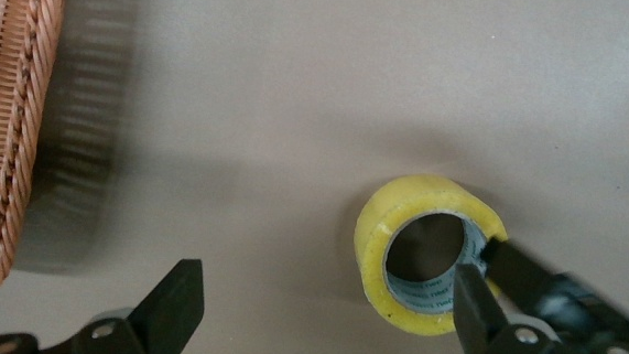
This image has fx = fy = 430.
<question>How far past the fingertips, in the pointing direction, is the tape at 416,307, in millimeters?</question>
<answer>About 140 mm.</answer>
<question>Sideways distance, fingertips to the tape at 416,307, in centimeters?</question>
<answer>Estimate: 5.5 cm to the right.</answer>
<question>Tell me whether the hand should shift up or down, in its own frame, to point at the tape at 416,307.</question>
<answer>The gripper should go down.</answer>
